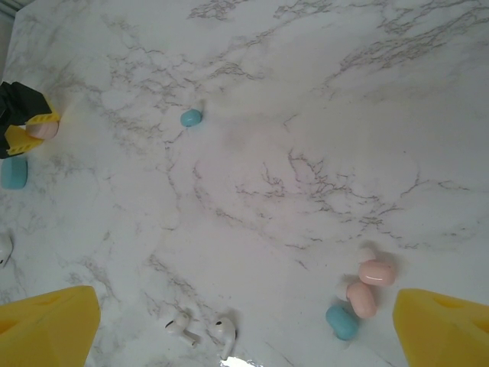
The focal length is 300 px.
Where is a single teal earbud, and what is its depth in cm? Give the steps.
Location: (192, 118)
Edges: (181, 122), (201, 113)
Span in the image = √((201 − 181)² + (122 − 113)²) = 22 px
Actual span ≈ 2.2 cm
Depth = focal length × actual span ÷ span in the image = 300 × 2.2 ÷ 22 = 30.0 cm
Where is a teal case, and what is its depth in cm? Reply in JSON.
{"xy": [14, 172], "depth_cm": 48.0}
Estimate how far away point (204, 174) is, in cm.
28.8
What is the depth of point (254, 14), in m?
0.286
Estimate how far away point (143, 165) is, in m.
0.340
